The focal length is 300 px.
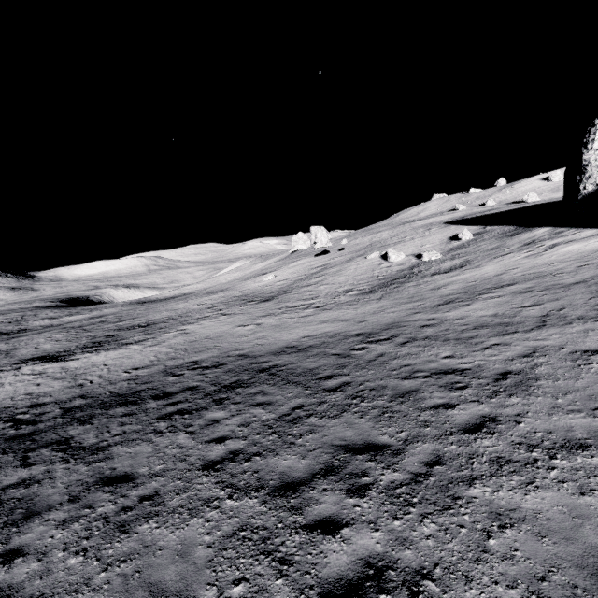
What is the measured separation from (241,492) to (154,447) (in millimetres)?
3776

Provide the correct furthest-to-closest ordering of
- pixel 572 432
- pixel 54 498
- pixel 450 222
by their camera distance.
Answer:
pixel 450 222 → pixel 54 498 → pixel 572 432

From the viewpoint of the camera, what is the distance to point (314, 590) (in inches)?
152

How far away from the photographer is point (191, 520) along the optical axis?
5.43 m

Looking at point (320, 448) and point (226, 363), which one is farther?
point (226, 363)

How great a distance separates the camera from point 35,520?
6.25 meters

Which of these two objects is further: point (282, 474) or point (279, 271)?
point (279, 271)

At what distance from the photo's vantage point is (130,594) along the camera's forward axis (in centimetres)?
430

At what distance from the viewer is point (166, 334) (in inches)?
1037

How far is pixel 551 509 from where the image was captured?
13.9 feet

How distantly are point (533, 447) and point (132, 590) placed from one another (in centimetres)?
693

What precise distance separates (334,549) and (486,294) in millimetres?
14459

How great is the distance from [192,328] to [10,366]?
48.7 ft

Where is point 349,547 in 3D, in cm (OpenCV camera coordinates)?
(74, 360, 434)

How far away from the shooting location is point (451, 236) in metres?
32.5

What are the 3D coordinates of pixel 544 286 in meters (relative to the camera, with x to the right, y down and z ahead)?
(11.40, -0.59, 13.90)

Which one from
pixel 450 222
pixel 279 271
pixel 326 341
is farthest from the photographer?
pixel 279 271

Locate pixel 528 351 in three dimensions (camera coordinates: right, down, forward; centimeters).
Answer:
(684, 157, 891)

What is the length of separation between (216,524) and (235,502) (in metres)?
0.51

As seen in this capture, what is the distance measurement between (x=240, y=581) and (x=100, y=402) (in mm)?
11774

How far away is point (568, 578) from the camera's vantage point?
3438 millimetres

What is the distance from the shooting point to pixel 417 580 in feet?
12.3

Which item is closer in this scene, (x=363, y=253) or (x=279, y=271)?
(x=363, y=253)
